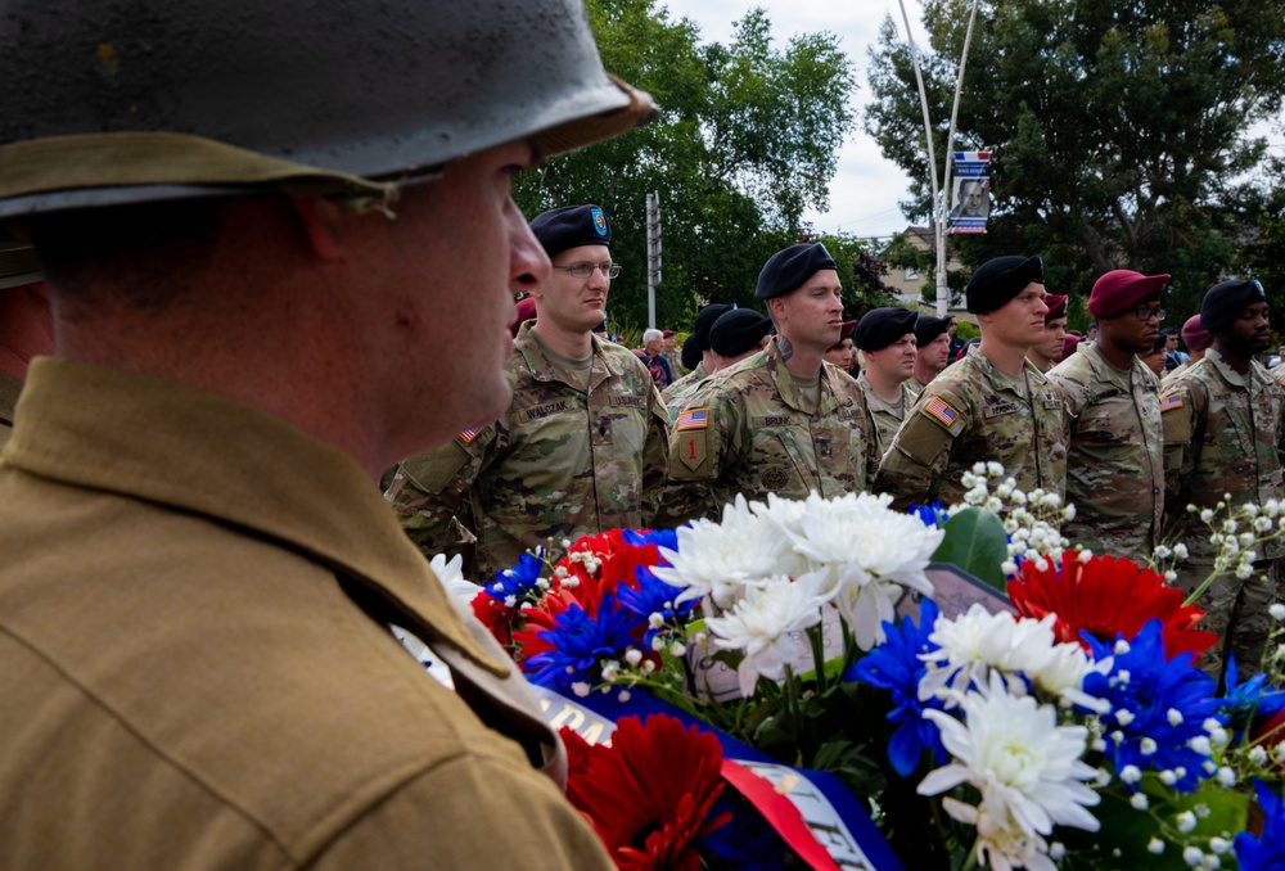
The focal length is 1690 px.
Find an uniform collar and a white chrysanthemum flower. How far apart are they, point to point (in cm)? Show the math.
Uniform collar: at (228, 477), depth: about 69.0 cm
White chrysanthemum flower: at (864, 556), depth: about 86.0 cm
Gap in the image plane: about 28.5 cm
Depth gap = 86.0 - 69.0 = 17.0 cm
Total distance = sqrt(gap in the image plane^2 + depth gap^2) = sqrt(28.5^2 + 17.0^2) = 33.2 cm
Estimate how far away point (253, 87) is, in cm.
69.0
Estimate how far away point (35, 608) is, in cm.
66.6
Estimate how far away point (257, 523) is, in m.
0.685
